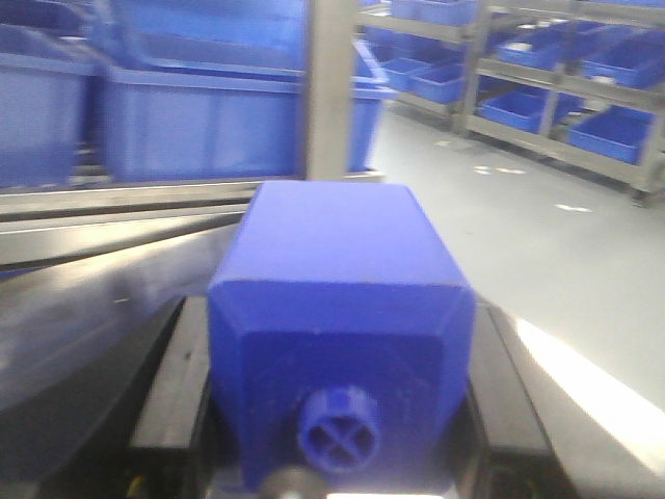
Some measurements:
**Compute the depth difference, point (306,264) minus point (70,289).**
-53.0 centimetres.

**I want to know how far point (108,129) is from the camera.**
70.2 centimetres.

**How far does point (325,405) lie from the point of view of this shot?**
7.8 centimetres.

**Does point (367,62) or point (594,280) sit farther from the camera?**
Point (594,280).

